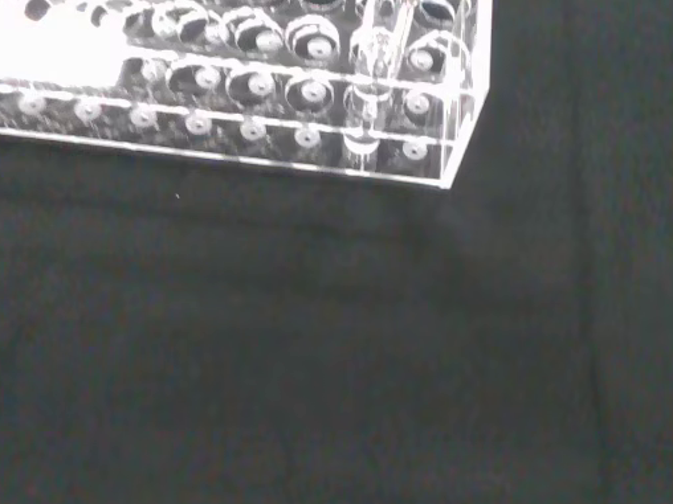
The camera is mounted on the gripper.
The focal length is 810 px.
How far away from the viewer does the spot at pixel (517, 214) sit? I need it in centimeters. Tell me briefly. The depth of the spot at pixel (517, 214) is 34.6 cm.
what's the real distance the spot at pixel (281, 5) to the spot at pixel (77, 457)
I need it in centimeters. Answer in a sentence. The spot at pixel (281, 5) and the spot at pixel (77, 457) sit about 18.9 cm from each other.
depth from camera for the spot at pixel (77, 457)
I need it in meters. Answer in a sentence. In this image, the depth of the spot at pixel (77, 457) is roughly 0.294 m.
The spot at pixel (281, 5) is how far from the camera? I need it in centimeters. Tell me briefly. The depth of the spot at pixel (281, 5) is 32.4 cm.
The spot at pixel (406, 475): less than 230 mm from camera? No
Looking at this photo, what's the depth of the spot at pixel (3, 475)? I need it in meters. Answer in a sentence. The distance from the camera to the spot at pixel (3, 475) is 0.290 m.
